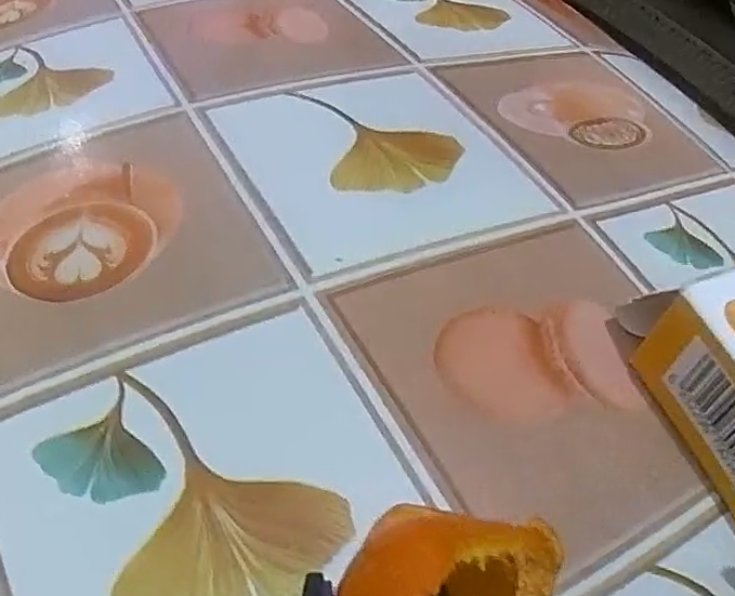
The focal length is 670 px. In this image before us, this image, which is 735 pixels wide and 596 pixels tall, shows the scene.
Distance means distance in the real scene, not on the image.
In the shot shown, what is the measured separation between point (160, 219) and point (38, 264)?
38 mm

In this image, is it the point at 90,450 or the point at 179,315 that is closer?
the point at 90,450

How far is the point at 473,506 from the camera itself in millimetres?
139

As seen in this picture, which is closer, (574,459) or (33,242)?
(574,459)

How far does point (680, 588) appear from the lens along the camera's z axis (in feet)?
0.427

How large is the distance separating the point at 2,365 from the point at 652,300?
0.600ft

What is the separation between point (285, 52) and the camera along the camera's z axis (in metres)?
0.261

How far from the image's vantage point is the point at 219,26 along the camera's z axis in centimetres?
27.2

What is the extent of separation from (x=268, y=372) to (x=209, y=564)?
1.92 inches

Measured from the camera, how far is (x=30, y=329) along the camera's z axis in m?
0.156

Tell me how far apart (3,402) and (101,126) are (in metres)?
0.114

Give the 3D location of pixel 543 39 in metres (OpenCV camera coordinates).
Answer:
(0.084, -0.130, 0.303)

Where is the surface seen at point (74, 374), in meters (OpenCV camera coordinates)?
(-0.070, 0.016, 0.149)

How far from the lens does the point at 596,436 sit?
6.14 inches

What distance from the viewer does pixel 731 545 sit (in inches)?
5.46

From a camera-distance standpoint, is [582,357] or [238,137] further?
[238,137]

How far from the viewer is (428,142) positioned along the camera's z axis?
0.748 feet

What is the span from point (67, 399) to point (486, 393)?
0.101 metres

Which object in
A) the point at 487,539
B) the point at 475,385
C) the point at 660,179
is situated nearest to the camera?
the point at 487,539

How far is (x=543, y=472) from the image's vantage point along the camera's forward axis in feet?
0.483

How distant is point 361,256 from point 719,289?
0.096 metres

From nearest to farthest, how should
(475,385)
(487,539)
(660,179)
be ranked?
(487,539)
(475,385)
(660,179)

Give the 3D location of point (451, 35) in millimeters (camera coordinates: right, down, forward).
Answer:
(38, -123, 291)
